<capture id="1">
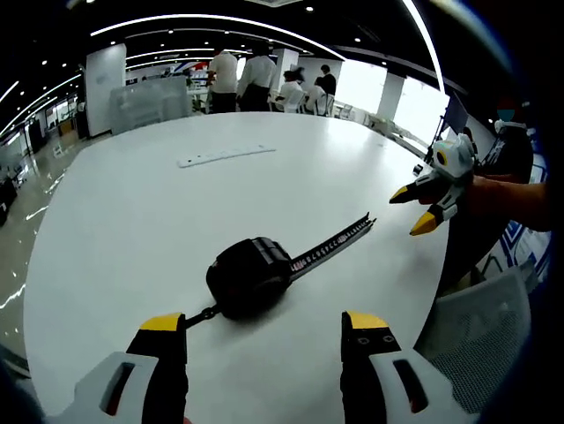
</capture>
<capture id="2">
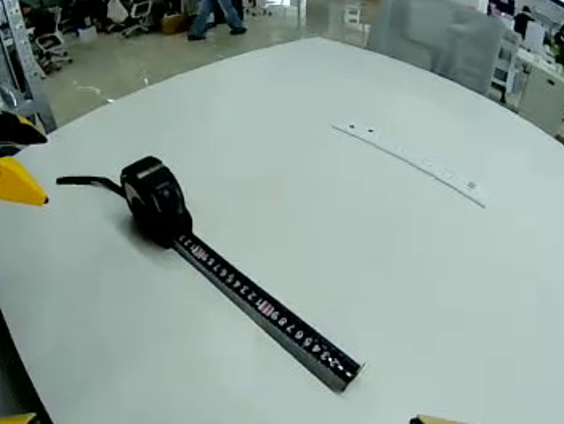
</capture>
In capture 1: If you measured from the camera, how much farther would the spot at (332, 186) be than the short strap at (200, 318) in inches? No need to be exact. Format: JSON {"value_in": 10}
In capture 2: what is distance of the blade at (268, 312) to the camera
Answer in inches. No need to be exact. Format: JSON {"value_in": 12}
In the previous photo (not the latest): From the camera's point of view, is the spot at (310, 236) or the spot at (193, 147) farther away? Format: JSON {"value": "spot at (193, 147)"}
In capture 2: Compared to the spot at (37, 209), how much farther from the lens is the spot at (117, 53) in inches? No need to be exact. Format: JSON {"value_in": 137}
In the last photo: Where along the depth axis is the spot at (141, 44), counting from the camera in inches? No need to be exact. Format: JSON {"value_in": 164}
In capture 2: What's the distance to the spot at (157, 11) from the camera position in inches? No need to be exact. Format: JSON {"value_in": 181}
